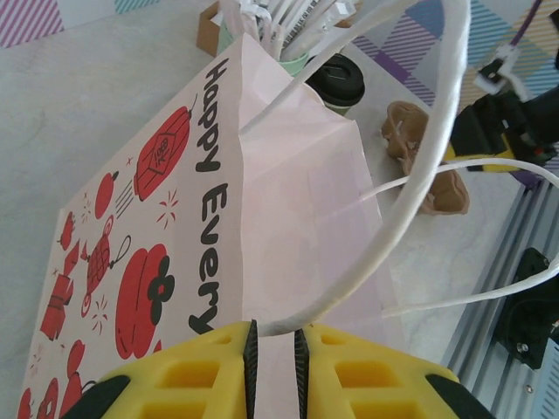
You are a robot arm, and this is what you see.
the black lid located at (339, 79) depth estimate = 44.4 cm
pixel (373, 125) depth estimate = 61.4 cm
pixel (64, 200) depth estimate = 39.0 cm
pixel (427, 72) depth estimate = 73.2 cm
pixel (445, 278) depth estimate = 50.1 cm
